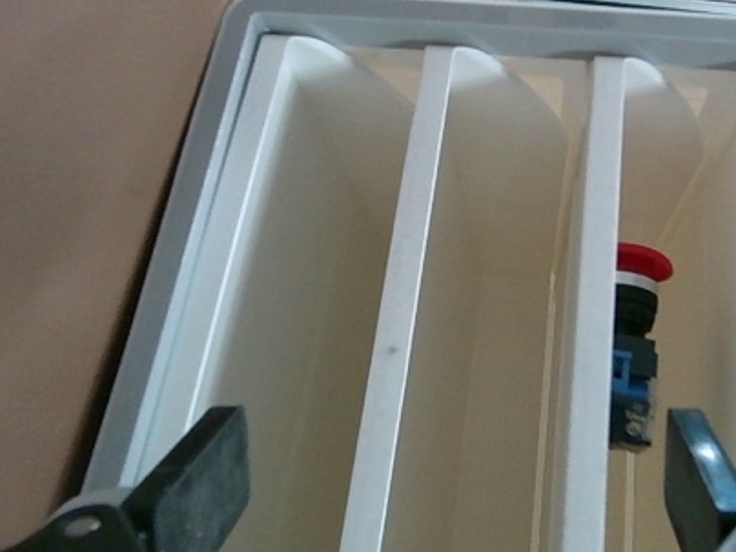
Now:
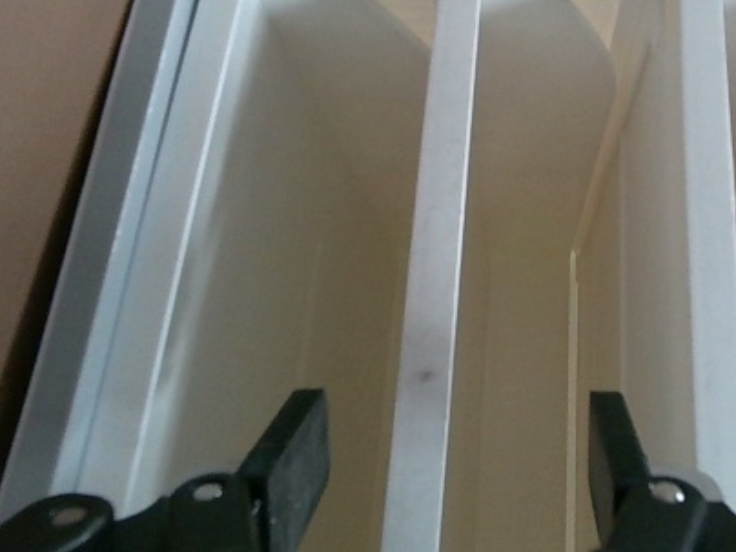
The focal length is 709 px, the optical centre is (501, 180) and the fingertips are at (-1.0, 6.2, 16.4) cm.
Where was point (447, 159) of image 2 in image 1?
[417, 200]
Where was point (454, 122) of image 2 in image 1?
[423, 176]
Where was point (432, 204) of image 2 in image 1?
[404, 236]
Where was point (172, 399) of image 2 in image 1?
[211, 391]
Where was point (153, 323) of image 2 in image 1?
[200, 343]
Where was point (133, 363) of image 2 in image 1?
[185, 373]
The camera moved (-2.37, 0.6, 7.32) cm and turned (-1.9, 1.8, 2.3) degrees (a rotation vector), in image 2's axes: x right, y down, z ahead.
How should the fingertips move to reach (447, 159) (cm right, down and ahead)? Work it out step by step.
Same point in image 1: (417, 200)
Lens distortion: small
Without the rotation = (417, 200) rotated by (1.9, -1.8, -2.3) degrees = (395, 180)
Disparity in x = 395 − 447 = -52 px
Pixels from centre = 395 − 501 = -106 px
Depth = (focal length × move right − pixels from centre × move ahead) / disparity = (709 × (-2.37) − (-106) × 7.32) / (-52) = (-1680.33 − (-775.92)) / (-52) = -904.41 / (-52) = 17.4 cm
Right of the camera = (x − centre x) × depth / focal length = (447 − 501) × 17.4 / 709 = -1.3 cm
Down from the camera = (y − centre y) × depth / focal length = (159 − 180) × 17.4 / 709 = -0.5 cm
Offset = (right, down, depth) − fingertips = (-1.3, -0.5, 17.4) − (-1.0, 6.2, 16.4) = (-0.3, -6.7, 1.0) cm
Between the fingers? no
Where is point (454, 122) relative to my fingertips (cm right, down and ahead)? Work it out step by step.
Same point in image 1: (423, 176)
Lens distortion: small
Without the rotation = (423, 176) rotated by (1.9, -1.8, -2.3) degrees = (400, 156)
Disparity in x = 400 − 454 = -54 px
Pixels from centre = 400 − 501 = -101 px
Depth = (focal length × move right − pixels from centre × move ahead) / disparity = (709 × (-2.37) − (-101) × 7.32) / (-54) = (-1680.33 − (-739.32)) / (-54) = -941.01 / (-54) = 17.4 cm
Right of the camera = (x − centre x) × depth / focal length = (454 − 501) × 17.4 / 709 = -1.2 cm
Down from the camera = (y − centre y) × depth / focal length = (122 − 180) × 17.4 / 709 = -1.4 cm
Offset = (right, down, depth) − fingertips = (-1.2, -1.4, 17.4) − (-1.0, 6.2, 16.4) = (-0.2, -7.6, 1.0) cm
Between the fingers? no
